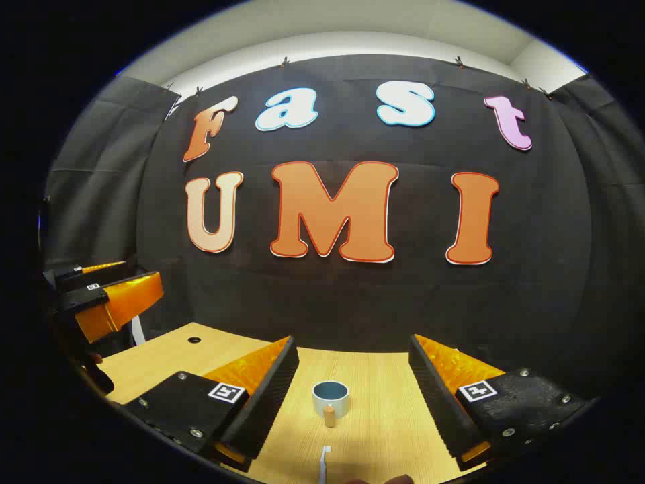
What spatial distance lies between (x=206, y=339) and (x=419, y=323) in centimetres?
72.9

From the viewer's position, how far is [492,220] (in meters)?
0.459

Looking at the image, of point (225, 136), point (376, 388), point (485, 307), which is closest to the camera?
point (376, 388)

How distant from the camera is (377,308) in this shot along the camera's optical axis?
56.3 centimetres

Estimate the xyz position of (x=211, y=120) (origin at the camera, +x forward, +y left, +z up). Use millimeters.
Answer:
(658, 475, 557)

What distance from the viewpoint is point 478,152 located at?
454 millimetres

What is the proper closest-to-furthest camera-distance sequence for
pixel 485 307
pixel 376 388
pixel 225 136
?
pixel 376 388, pixel 485 307, pixel 225 136

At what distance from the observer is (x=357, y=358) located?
0.560 meters

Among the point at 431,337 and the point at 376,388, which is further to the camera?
the point at 431,337

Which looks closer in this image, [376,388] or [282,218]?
[376,388]

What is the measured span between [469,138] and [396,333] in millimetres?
707

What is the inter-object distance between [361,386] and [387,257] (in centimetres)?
39.2

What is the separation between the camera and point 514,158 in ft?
1.366

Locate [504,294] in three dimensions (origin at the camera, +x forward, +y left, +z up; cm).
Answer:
(45.8, -54.5, -17.8)

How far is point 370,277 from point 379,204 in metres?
0.220

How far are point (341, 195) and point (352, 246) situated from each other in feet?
0.510

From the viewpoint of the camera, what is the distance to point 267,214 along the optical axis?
0.608 m

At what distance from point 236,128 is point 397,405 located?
3.387 ft

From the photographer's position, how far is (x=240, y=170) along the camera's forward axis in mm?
623

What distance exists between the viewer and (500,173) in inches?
17.27

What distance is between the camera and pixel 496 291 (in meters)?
0.467

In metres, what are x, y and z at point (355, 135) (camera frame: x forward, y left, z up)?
(0.537, -0.085, 0.344)

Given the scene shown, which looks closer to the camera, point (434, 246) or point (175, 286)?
point (434, 246)
